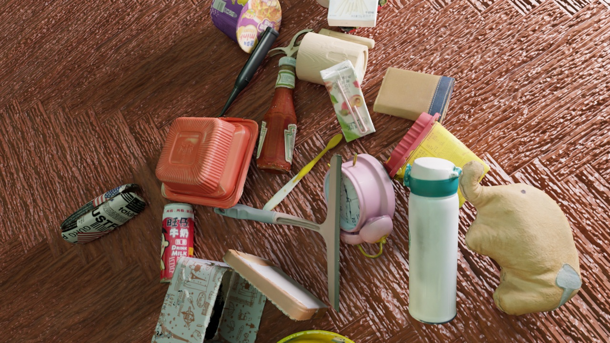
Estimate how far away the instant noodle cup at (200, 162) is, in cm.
76.3
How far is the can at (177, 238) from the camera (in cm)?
75.7
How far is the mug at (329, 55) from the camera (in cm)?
76.7
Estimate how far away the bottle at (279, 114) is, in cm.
76.3
